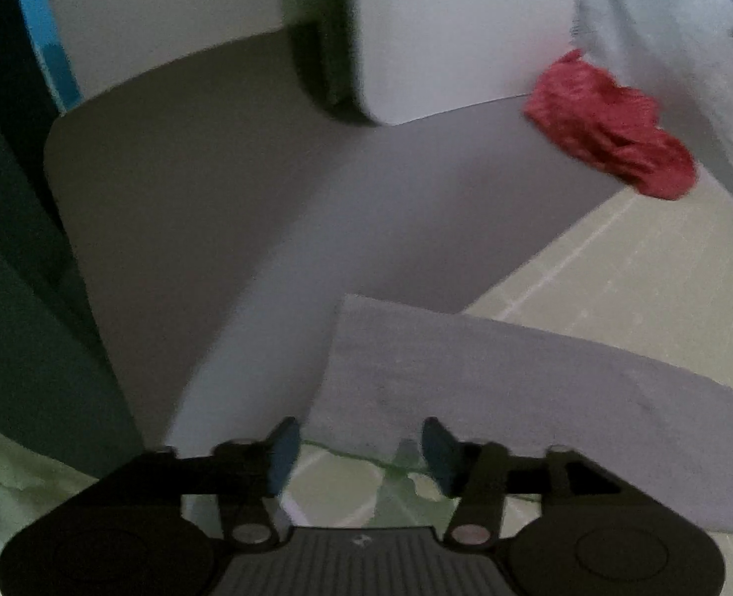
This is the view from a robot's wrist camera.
> Report the depth value at the surface at (473, 515). Give it in cm. Digits only.
5.9
> the camera and the surface at (379, 500) more than 40cm apart? Reply YES or NO.
NO
> Depth of the surface at (643, 454) from the viewer in cm? Digits only.
19.6
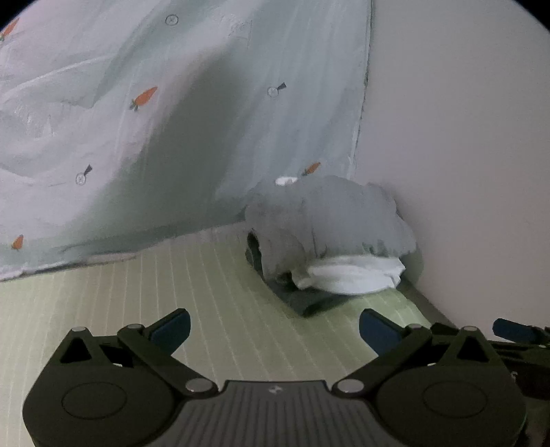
> Report the depth value at the surface at (373, 272). Give it in cm. Digits only.
43.2
> the camera and the surface at (130, 211) more than 100cm apart? Reply YES or NO.
NO
> Depth of the surface at (256, 31) from the viewer in cm? Digits only.
40.8
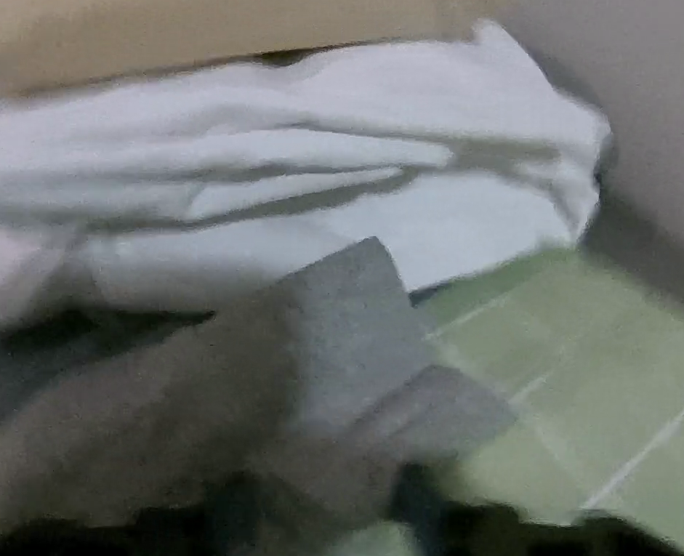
> Report the depth value at the surface at (1, 70). Give it in cm. Digits only.
12.3
> the camera and the surface at (503, 195) more than 13cm apart? Reply YES or NO.
YES
> Depth of the surface at (634, 118) from the viewer in cm? Digits only.
25.8
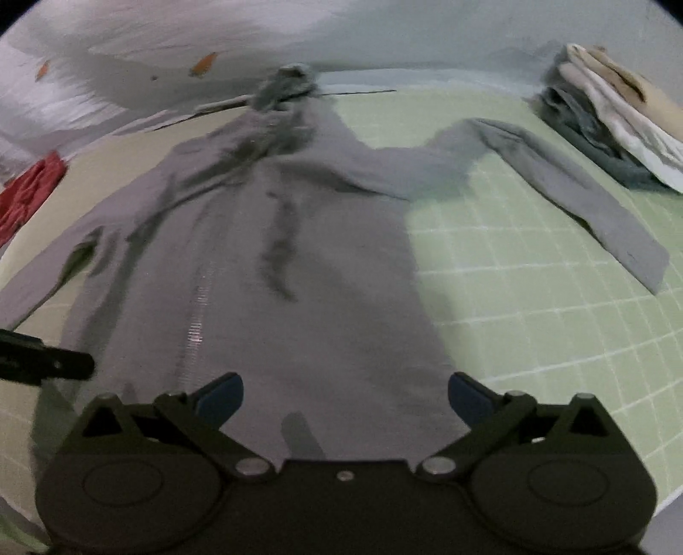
> Report the depth value at the surface at (332, 34). Give it in cm. Digits only.
41.1
> the camera and the surface at (470, 505) more than 1.8cm apart? Reply YES or NO.
YES
> Depth of the surface at (528, 243) from the viewer in cm? Digits only.
26.2
